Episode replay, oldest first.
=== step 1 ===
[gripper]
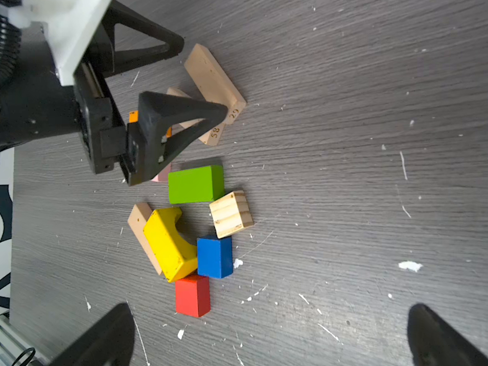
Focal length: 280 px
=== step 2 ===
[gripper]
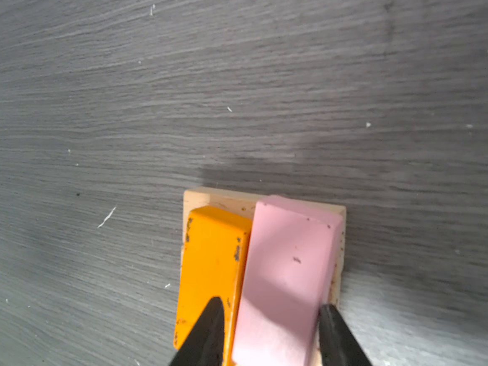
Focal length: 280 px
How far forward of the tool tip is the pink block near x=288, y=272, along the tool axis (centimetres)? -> 0.7 cm more.
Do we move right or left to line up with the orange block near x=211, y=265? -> Left, I think.
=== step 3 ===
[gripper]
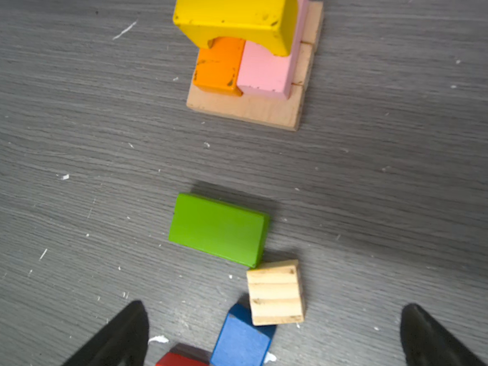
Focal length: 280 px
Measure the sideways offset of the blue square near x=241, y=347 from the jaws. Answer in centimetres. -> 1.7 cm left, more or less.
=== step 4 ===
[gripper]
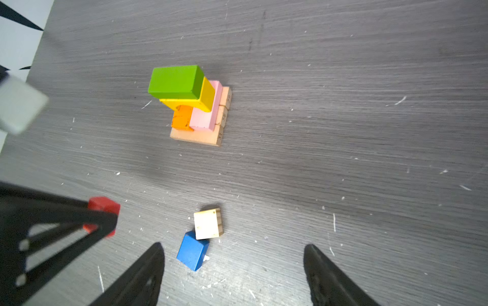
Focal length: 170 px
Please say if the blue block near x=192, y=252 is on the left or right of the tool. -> My answer: left.
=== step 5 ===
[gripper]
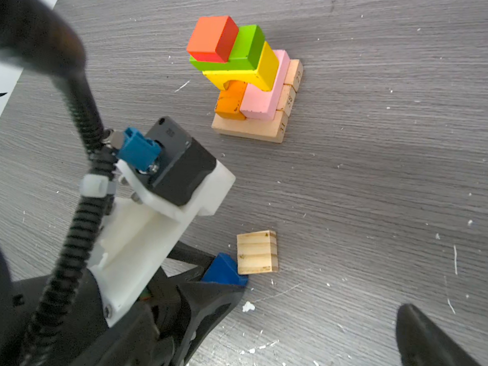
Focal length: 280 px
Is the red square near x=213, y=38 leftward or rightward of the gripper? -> The answer is left.
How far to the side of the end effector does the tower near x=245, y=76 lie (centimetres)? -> About 2.1 cm left.
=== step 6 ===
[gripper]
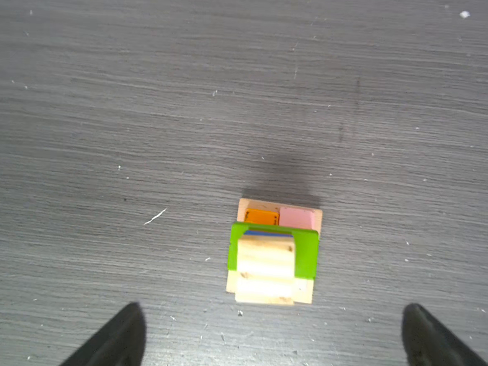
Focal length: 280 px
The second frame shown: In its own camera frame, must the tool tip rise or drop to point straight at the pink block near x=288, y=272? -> The answer is up.
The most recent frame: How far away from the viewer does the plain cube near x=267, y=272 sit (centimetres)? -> I'd estimate 14.5 cm.
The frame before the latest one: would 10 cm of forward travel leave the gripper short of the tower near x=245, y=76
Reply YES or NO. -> YES
